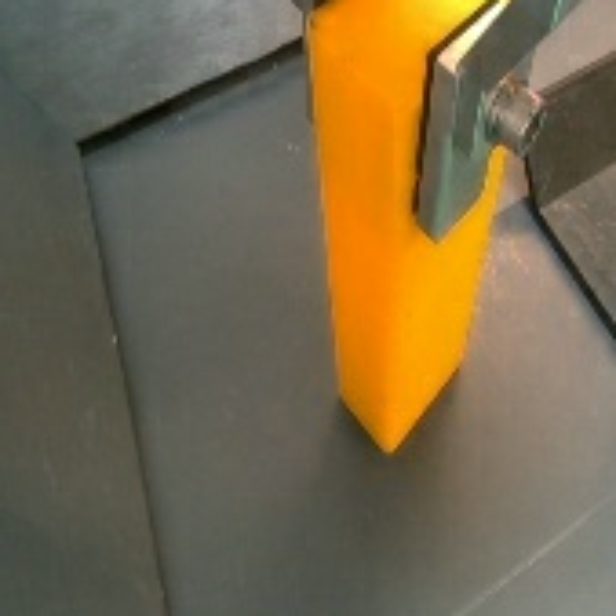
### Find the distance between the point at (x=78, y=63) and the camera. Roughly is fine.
Estimated at 32 centimeters.

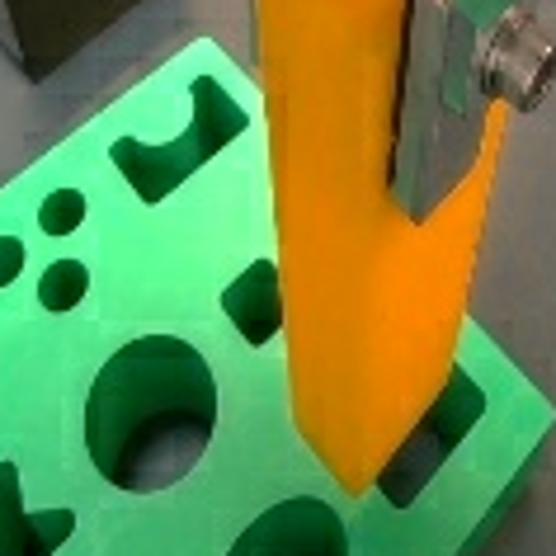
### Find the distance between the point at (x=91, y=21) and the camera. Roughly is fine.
Estimated at 46 centimeters.

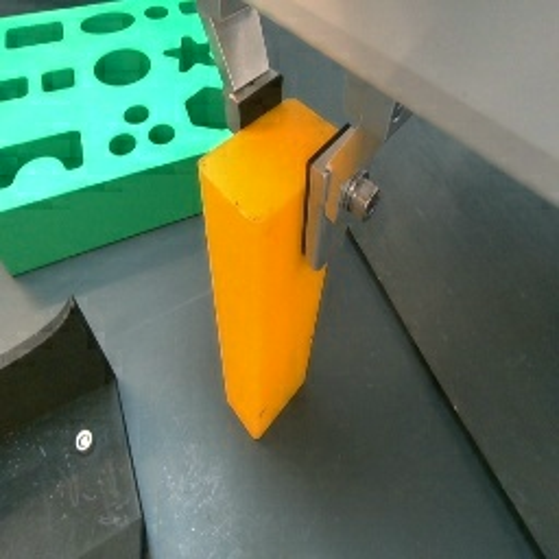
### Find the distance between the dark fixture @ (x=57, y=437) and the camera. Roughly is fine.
Estimated at 21 centimeters.

